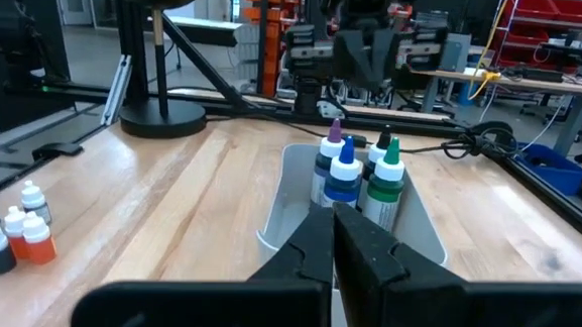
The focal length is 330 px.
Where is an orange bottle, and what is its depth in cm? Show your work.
Location: (41, 250)
Endpoints: (31, 212), (44, 262)
Size in pixels = sqrt((44 - 31)**2 + (262 - 212)**2) = 52 px
Real size ~ 4.7 cm
Depth = focal length * real size / size in pixels = 330 * 4.7 / 52 = 29.8 cm
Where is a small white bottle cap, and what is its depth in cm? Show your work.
Location: (34, 227)
Endpoints: (36, 215), (36, 242)
Size in pixels = 242 - 215 = 27 px
Real size ~ 2.3 cm
Depth = focal length * real size / size in pixels = 330 * 2.3 / 27 = 28.1 cm
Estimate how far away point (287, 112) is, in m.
0.700
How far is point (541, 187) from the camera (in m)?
0.503
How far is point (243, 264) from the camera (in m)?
0.314
